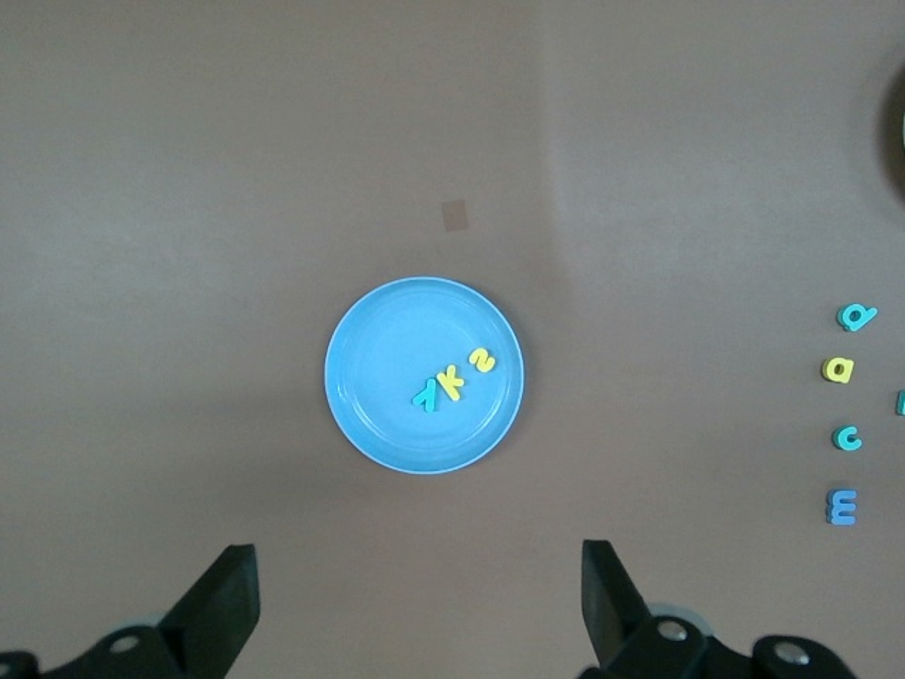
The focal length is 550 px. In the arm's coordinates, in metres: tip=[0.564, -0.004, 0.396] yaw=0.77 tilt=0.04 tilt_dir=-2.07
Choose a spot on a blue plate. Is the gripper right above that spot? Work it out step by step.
Blue plate: pixel (413, 328)
Going straight down, the gripper lands at: (462, 367)
Error right in the picture ~ -0.049 m
Error up in the picture ~ 0.041 m
Picture right, in the arm's axes = (cos(yaw), sin(yaw)) = (cos(0.77), sin(0.77)) = (0.718, 0.696)
Picture up, in the arm's axes = (-sin(yaw), cos(yaw)) = (-0.696, 0.718)
Move = error right * picture right + error up * picture up = -0.049 * (0.718, 0.696) + 0.041 * (-0.696, 0.718) = (-0.064, -0.005) m
Goal = tip + move = (0.564, -0.004) + (-0.064, -0.005) = (0.500, -0.009) m
Length of the move = sqrt((-0.064)**2 + (-0.005)**2) = 0.064 m
Lined up (within 0.02 m)? 0.064 >= 0.02, so no
